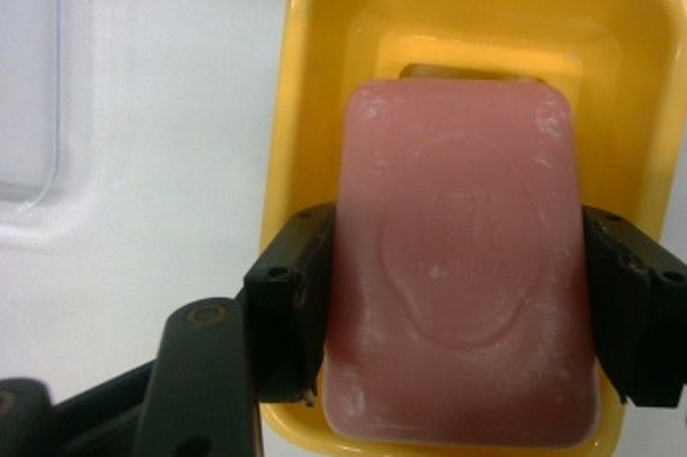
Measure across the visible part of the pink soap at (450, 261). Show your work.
Actual size ≈ 4.9 cm
Edge pixels: (335, 258), (584, 265)
Size in the image = √((584 - 335)² + (265 - 258)²) = 249 px
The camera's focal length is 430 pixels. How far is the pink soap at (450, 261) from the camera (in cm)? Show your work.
Depth = focal length × actual size / size in the image = 430 × 4.9 / 249 = 8.5 cm
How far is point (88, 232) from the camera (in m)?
0.152
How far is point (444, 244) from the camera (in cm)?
8.5
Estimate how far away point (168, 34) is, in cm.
14.1
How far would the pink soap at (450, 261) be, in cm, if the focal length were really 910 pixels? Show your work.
Depth = focal length × actual size / size in the image = 910 × 4.9 / 249 = 17.9 cm
